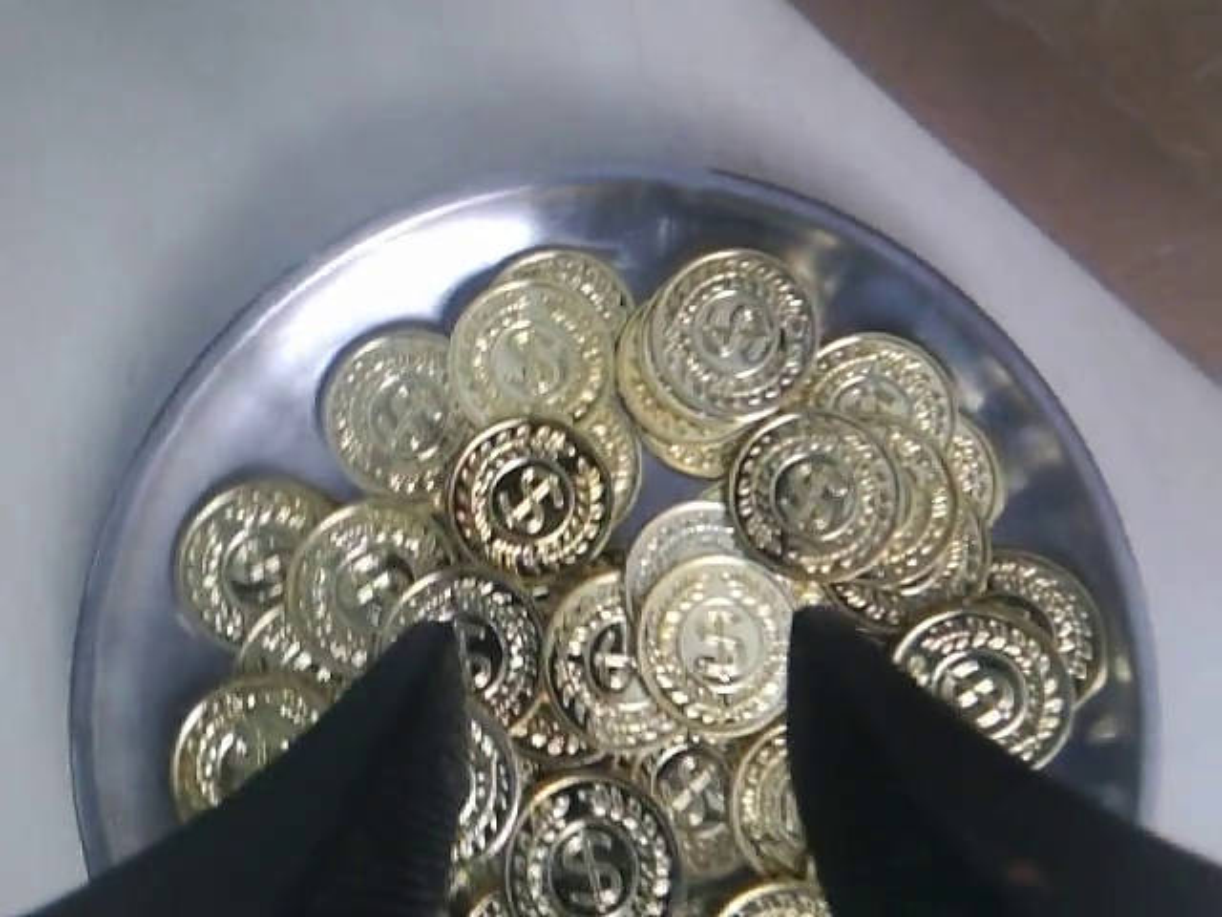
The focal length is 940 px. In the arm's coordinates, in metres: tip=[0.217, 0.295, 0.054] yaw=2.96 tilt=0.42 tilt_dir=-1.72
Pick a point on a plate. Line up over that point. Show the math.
Plate: at (239, 419)
Spot straight below the gripper: (612, 609)
Offset right in the image ~ -0.077 m
Offset up in the image ~ 0.037 m
Image right, in the arm's axes = (cos(yaw), sin(yaw)) = (cos(2.96), sin(2.96)) = (-0.984, 0.181)
Image up, in the arm's axes = (-sin(yaw), cos(yaw)) = (-0.181, -0.984)
Move = offset right * image right + offset up * image up = -0.077 * (-0.984, 0.181) + 0.037 * (-0.181, -0.984) = (0.069, -0.050) m
Target = tip + move = (0.217, 0.295) + (0.069, -0.050) = (0.286, 0.245) m
Distance to move = sqrt(0.069**2 + (-0.050)**2) = 0.085 m
Lined up to begin with (within 0.02 m)? 0.085 >= 0.02, so no
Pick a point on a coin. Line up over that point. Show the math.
Coin: at (239, 539)
Spot straight below the gripper: (612, 609)
Offset right in the image ~ -0.076 m
Offset up in the image ~ 0.012 m
Image right, in the arm's axes = (cos(yaw), sin(yaw)) = (cos(2.96), sin(2.96)) = (-0.984, 0.181)
Image up, in the arm's axes = (-sin(yaw), cos(yaw)) = (-0.181, -0.984)
Move = offset right * image right + offset up * image up = -0.076 * (-0.984, 0.181) + 0.012 * (-0.181, -0.984) = (0.073, -0.026) m
Target = tip + move = (0.217, 0.295) + (0.073, -0.026) = (0.290, 0.269) m
Distance to move = sqrt(0.073**2 + (-0.026)**2) = 0.077 m
Lined up to begin with (within 0.02 m)? 0.077 >= 0.02, so no
